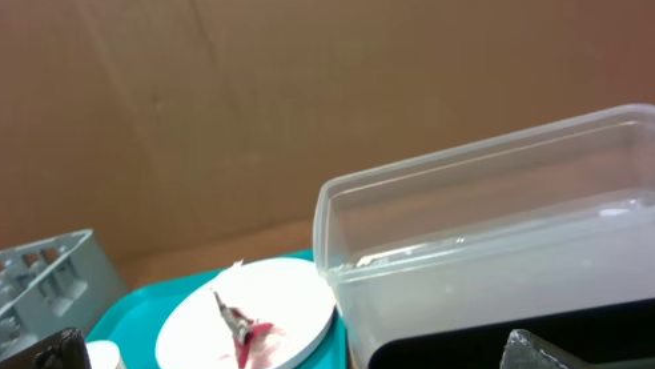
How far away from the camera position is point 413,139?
0.601 meters

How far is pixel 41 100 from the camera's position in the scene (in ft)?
1.941

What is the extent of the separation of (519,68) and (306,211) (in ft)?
1.113

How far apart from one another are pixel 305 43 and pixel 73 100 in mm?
340

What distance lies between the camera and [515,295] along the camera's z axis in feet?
1.009

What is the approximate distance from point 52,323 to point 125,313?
9.2 centimetres

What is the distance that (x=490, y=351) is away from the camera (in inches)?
11.89

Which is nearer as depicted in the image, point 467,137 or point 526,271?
point 526,271

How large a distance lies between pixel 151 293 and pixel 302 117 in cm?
30.7

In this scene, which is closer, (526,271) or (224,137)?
(526,271)

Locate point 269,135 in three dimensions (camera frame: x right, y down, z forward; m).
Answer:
(-0.082, -0.069, 0.603)

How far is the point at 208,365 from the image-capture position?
1.263 ft

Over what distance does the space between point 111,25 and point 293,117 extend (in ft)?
0.878

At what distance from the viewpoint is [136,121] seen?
0.600m

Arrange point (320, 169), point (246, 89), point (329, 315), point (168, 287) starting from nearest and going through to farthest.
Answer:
1. point (329, 315)
2. point (168, 287)
3. point (246, 89)
4. point (320, 169)

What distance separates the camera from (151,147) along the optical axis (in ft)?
2.013

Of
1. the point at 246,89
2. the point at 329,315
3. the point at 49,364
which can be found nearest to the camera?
the point at 49,364

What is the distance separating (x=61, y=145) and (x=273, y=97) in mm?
332

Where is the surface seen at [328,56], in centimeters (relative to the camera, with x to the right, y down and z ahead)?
(0.0, -16.4, 56.2)

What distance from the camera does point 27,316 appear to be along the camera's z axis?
1.353 feet

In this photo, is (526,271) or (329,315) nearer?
(526,271)

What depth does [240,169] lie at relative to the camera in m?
0.624

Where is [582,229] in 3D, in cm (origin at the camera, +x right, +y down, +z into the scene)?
(16.1, 2.9, 28.6)
